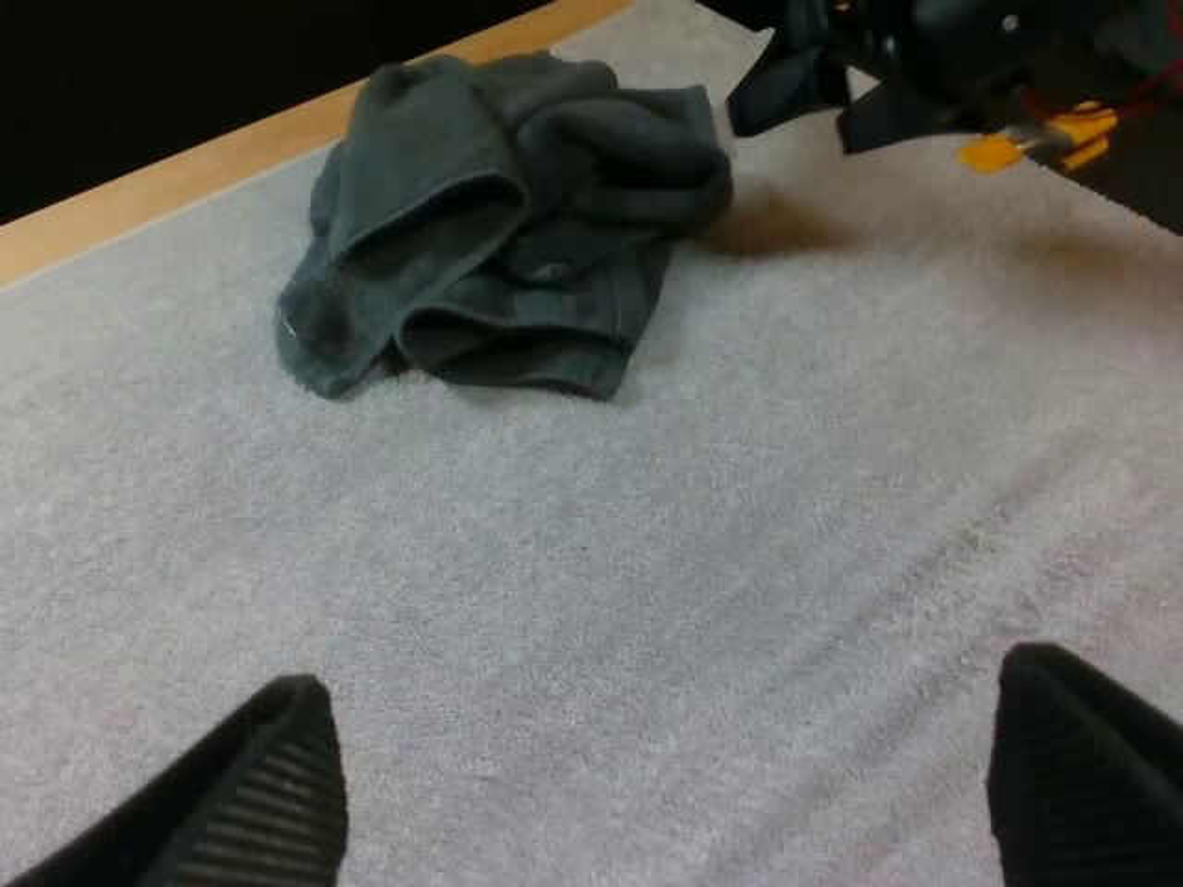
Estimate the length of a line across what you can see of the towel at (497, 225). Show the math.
Real size ≈ 20.9 cm
Edge pixels: (313, 224), (703, 227)
Size in the image = √((703 − 313)² + (227 − 224)²) = 390 px
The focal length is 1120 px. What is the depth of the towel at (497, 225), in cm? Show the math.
Distance from the camera = focal length × real size / size in the image = 1120 × 20.9 / 390 = 60.0 cm
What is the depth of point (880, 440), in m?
0.532
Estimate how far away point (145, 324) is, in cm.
56.6
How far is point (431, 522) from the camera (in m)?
0.494
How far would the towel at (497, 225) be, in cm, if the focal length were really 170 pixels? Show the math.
Distance from the camera = focal length × real size / size in the image = 170 × 20.9 / 390 = 9.1 cm
